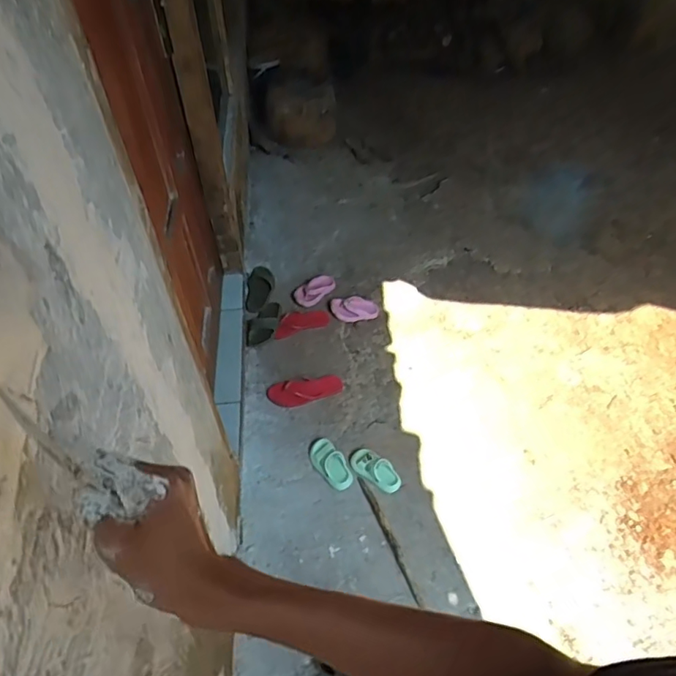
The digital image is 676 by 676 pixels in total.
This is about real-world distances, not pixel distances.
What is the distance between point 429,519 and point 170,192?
1.18 m

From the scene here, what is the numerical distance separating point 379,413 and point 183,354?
0.91m

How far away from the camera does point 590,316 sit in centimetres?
220.2

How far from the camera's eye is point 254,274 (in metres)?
2.16

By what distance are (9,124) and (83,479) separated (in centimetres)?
33.5

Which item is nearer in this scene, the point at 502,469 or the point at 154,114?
the point at 154,114

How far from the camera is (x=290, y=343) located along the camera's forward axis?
1.92 metres

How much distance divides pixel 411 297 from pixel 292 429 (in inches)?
30.74

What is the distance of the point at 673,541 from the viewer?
1.56 meters

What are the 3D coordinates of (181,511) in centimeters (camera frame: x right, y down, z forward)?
(-10.1, 11.2, 34.9)

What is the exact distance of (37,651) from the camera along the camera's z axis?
46.6 cm

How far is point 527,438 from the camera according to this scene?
5.888 ft

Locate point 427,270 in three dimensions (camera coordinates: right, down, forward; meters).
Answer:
(0.388, -0.293, 2.340)

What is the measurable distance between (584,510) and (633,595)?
247 millimetres

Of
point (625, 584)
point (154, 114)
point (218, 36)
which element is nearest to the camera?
point (154, 114)

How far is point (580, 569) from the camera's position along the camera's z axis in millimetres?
1509

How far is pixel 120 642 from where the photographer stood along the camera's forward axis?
634 millimetres

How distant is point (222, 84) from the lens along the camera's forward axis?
2.27 m

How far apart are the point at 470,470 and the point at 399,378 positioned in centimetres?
41.5

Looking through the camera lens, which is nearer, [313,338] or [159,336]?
[159,336]

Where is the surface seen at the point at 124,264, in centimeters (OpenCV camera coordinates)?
(-29.5, -10.2, 74.7)

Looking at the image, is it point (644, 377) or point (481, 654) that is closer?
point (481, 654)

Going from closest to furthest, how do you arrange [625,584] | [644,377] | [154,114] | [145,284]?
1. [145,284]
2. [154,114]
3. [625,584]
4. [644,377]
